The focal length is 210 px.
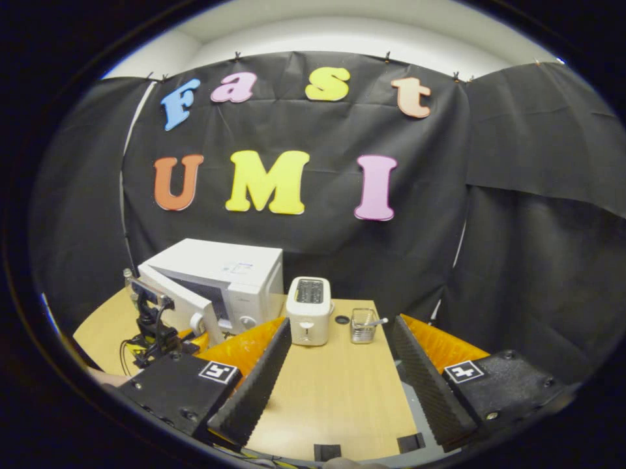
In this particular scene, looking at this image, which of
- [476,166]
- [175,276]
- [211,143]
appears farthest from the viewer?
[211,143]

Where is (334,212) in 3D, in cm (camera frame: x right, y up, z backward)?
(8.7, 10.4, -86.4)

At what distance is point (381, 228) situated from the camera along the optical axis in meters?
0.86

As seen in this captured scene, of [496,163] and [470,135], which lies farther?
[470,135]

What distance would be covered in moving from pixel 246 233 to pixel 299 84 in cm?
84.0

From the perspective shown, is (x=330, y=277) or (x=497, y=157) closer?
(x=497, y=157)

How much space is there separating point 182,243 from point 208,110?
0.74 m

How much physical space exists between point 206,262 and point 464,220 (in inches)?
43.18

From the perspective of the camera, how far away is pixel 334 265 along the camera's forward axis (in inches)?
35.88

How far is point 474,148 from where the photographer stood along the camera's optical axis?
65.1 cm

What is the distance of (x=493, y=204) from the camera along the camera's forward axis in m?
0.59

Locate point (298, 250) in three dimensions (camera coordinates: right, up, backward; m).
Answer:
(-0.062, -0.078, -0.903)

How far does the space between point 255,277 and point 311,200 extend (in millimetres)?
473

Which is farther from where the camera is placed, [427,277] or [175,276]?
[427,277]

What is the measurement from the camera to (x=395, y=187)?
809 millimetres

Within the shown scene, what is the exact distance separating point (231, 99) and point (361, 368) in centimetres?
132.3

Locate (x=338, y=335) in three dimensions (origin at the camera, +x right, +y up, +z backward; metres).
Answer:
(0.074, -0.372, -0.605)

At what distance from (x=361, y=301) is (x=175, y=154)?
1203 millimetres

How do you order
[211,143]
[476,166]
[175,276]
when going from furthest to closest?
[211,143]
[476,166]
[175,276]

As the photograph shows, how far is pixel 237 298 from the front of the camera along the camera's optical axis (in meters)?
0.46

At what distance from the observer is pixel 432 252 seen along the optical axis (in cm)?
87.0

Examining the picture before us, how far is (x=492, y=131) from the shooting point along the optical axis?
0.51m

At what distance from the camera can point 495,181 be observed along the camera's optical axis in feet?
1.80
